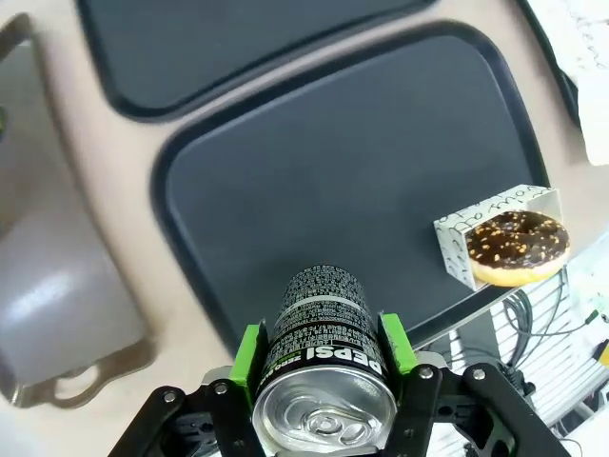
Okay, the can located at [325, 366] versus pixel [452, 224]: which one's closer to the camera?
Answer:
can located at [325, 366]
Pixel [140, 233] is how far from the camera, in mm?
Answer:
283
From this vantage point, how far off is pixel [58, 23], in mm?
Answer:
237
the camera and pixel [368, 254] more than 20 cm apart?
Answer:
Yes.
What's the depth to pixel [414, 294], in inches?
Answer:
12.1
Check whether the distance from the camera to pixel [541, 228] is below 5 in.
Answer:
No.
